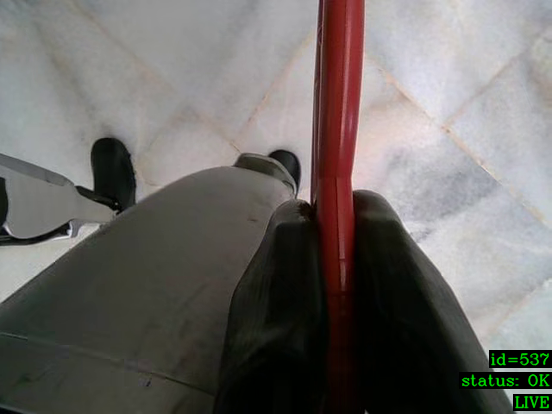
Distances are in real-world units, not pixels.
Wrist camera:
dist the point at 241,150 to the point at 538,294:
23 in
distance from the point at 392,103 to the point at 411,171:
5 in
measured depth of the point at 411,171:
23 in
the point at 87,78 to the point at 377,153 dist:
20 in
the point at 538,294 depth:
25 in
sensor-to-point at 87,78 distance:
23 in
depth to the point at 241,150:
23 in
